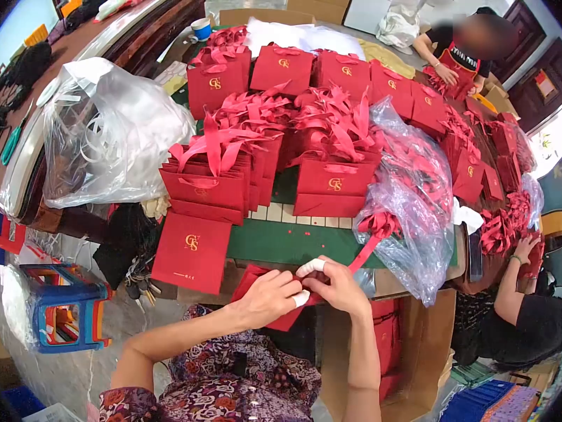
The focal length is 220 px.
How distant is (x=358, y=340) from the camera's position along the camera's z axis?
0.321 metres

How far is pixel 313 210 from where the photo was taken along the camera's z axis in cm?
45.1

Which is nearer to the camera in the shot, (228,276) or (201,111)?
(228,276)

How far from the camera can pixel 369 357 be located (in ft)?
1.018

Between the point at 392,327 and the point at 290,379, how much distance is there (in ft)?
1.642

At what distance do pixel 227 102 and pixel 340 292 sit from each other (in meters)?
0.422

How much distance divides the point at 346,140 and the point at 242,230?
0.865 feet

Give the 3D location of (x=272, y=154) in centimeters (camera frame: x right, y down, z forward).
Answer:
(-1.5, -10.4, 39.0)

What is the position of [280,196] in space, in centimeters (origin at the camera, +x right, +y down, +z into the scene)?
(-0.1, -3.1, 46.0)

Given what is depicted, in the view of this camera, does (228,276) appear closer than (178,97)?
Yes

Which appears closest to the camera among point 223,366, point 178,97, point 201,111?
point 223,366

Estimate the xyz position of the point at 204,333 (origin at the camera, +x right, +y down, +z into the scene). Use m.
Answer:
(-0.122, 0.196, 0.292)

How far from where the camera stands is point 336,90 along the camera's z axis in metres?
0.440

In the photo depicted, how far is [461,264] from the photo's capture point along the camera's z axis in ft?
1.479

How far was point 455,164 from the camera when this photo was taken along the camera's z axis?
1.504 feet

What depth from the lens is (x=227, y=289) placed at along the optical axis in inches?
15.90

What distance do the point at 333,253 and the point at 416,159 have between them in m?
0.287

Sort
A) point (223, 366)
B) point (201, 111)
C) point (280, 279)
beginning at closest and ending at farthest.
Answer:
1. point (280, 279)
2. point (223, 366)
3. point (201, 111)

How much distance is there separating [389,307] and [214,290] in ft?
2.228

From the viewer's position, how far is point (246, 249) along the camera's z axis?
42.8 centimetres

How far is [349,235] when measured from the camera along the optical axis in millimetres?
451

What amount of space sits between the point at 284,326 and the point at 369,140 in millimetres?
398
